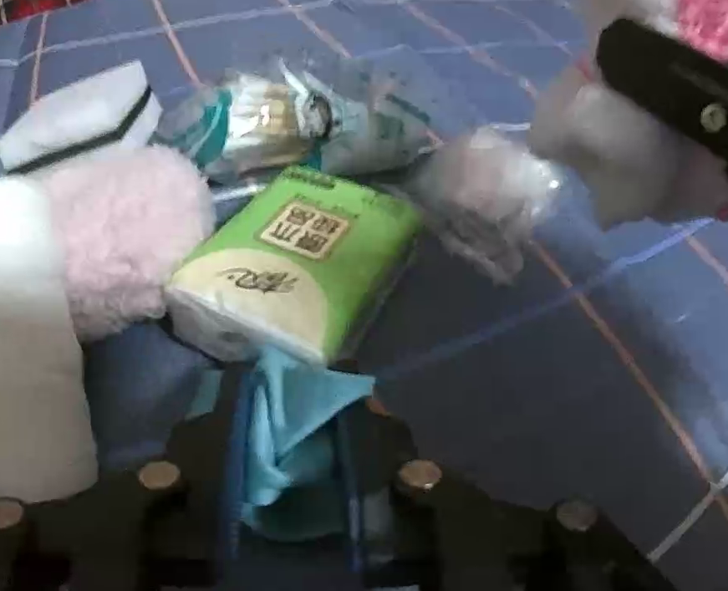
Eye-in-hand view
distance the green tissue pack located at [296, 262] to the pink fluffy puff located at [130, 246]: 4.7 centimeters
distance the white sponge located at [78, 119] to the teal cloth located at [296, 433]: 14.3 centimeters
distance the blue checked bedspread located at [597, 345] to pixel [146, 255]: 15.0 centimeters
